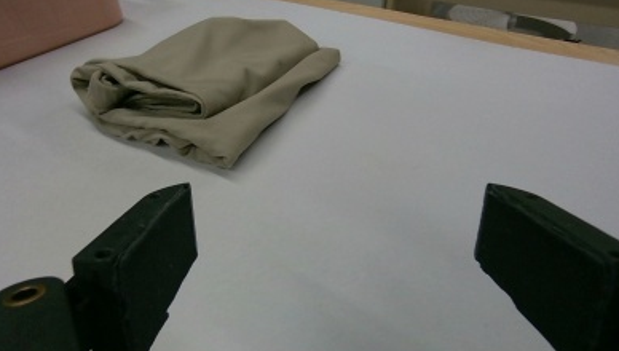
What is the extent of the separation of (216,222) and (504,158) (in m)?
0.190

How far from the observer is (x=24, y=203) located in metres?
0.215

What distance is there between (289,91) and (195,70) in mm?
76

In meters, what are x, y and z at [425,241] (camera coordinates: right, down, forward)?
(0.062, 0.035, 0.186)

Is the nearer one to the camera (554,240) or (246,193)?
(554,240)

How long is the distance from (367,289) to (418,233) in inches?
1.78

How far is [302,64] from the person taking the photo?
0.306m

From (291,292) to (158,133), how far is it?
153 millimetres

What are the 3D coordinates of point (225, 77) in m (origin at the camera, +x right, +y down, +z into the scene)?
(-0.064, -0.074, 0.262)

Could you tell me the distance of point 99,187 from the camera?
22.3 cm

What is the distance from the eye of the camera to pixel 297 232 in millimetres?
193

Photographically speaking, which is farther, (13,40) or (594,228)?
(13,40)

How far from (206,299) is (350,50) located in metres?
0.285

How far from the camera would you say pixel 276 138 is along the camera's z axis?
25.5 centimetres

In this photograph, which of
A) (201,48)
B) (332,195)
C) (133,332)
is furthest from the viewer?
(201,48)

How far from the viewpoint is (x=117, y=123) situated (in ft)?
0.854

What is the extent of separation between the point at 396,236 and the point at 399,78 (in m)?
0.175

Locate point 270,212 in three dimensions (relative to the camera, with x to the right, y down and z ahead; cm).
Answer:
(-2.3, 2.2, 20.4)

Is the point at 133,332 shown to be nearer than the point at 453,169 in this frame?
Yes

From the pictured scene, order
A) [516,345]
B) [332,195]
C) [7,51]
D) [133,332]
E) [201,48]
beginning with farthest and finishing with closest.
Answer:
[7,51] → [201,48] → [332,195] → [516,345] → [133,332]

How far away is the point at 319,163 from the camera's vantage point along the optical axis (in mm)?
234

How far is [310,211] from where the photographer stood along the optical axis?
0.668 feet

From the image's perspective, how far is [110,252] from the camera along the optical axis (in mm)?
64
